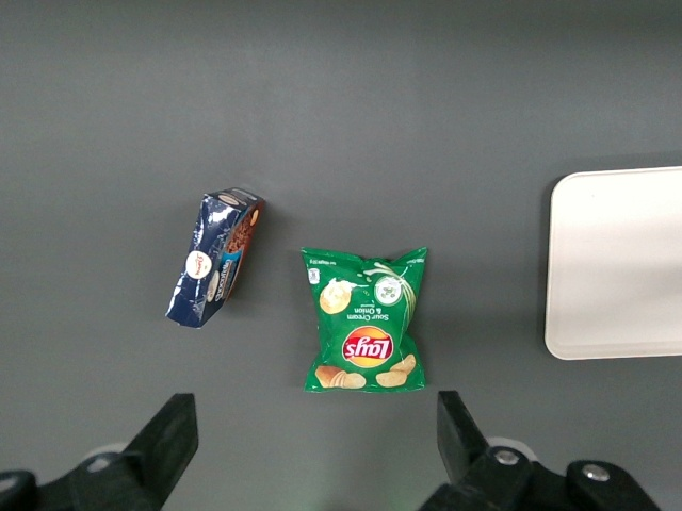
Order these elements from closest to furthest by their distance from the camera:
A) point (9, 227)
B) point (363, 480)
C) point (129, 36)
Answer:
1. point (129, 36)
2. point (9, 227)
3. point (363, 480)

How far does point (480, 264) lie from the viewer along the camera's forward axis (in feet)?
1.836

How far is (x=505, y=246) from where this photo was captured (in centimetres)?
55.3

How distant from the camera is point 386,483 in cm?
63.6

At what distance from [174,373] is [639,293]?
0.665m

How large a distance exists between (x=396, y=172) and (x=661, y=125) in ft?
1.115

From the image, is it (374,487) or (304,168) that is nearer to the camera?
(304,168)

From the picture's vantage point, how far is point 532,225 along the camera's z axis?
0.547 m

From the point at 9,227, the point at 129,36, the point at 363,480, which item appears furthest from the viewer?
the point at 363,480

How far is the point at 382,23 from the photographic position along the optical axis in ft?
1.631

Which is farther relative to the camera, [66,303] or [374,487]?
[374,487]

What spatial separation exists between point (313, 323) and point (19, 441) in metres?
0.484

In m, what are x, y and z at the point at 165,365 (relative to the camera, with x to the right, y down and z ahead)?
(-0.257, 0.151, 0.593)

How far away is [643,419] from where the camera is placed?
0.611m

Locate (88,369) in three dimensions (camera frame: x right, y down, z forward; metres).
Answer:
(-0.369, 0.158, 0.594)

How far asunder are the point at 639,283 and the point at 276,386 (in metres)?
0.529

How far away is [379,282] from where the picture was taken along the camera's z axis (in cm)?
50.9

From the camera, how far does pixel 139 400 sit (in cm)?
60.5

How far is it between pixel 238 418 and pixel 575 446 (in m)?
0.510

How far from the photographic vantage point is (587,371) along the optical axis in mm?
593

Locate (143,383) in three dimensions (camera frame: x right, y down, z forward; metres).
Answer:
(-0.292, 0.179, 0.599)

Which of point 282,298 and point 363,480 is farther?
point 363,480

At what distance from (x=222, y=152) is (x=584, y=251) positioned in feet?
1.626
